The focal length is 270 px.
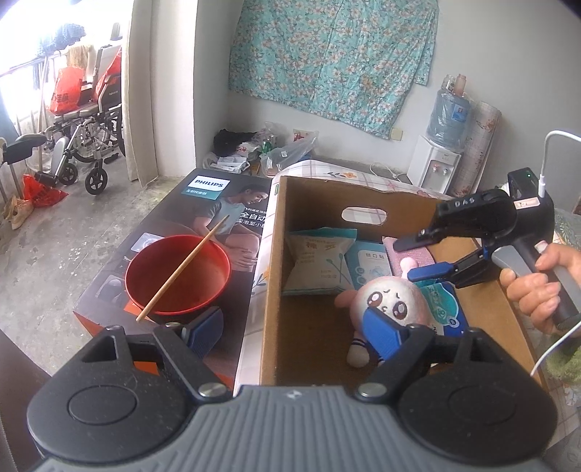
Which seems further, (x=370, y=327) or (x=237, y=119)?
(x=237, y=119)

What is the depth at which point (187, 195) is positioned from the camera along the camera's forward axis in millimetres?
618

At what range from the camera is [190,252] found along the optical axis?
1.316 feet

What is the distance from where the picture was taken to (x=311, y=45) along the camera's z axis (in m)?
1.38

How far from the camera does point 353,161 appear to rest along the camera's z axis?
195.2cm

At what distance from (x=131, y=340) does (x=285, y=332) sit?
0.25 meters

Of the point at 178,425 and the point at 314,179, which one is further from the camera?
the point at 314,179

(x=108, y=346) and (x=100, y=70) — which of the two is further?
(x=100, y=70)

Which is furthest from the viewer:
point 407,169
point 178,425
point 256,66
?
point 407,169

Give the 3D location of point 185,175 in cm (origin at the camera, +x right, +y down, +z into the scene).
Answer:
(-65.3, -44.6, 151.2)

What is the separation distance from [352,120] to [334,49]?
0.53m

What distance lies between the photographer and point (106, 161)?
5.190 feet

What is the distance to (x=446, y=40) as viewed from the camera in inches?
46.94

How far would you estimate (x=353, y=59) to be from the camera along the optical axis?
1419mm

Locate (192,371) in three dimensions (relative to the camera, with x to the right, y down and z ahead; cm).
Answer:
(-2.8, 3.4, 6.7)

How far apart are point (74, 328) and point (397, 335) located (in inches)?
41.55

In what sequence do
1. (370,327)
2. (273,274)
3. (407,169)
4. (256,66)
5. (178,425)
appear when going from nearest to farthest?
(178,425) → (370,327) → (273,274) → (256,66) → (407,169)

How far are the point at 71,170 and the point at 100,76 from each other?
2.340 feet

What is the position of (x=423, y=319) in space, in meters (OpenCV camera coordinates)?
(0.152, 0.082, 0.282)

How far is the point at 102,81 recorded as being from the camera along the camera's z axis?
41.34 inches

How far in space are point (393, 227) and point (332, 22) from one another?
1.62 metres

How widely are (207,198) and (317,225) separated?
308 mm

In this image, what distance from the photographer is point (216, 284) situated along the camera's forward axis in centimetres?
39.4
